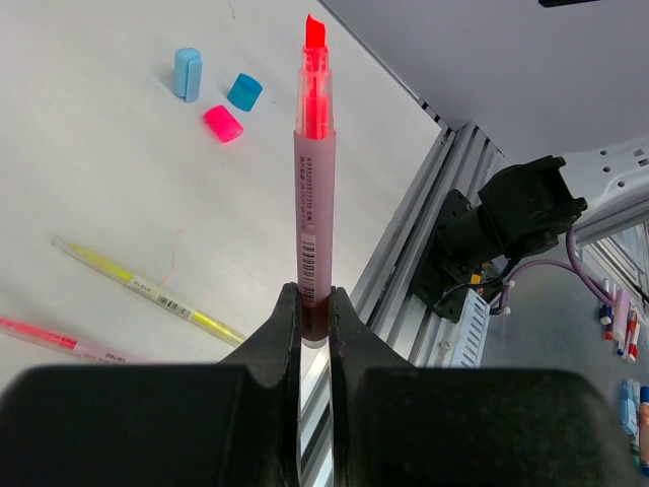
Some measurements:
The surface at (127, 184) lies at roughly 30.4 centimeters from the camera.
The surface at (351, 322) lies at roughly 10.8 centimeters from the camera.
The surface at (280, 68) lies at roughly 46.7 centimeters from the camera.
The surface at (448, 263) lies at roughly 45.9 centimeters from the camera.
The surface at (394, 360) lies at roughly 8.4 centimeters from the camera.
The surface at (424, 63) lies at roughly 66.9 centimeters from the camera.
The distance between the lens and the surface at (314, 141) is 9.9 centimeters.
